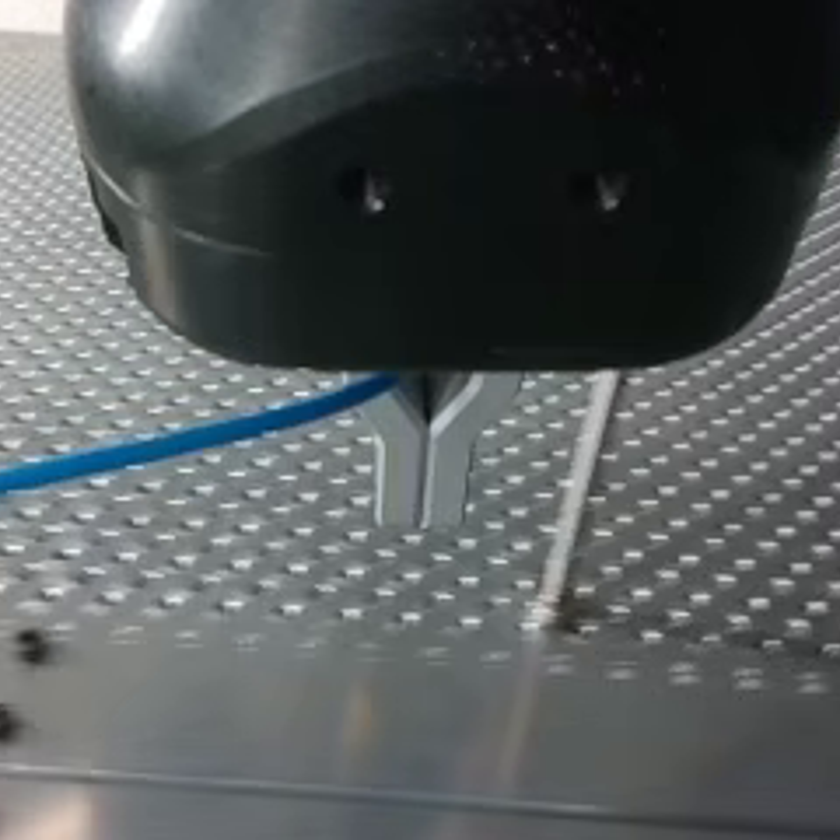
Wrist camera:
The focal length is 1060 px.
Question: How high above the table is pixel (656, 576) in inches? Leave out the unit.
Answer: 0.0

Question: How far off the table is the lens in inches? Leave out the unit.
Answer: 9.9

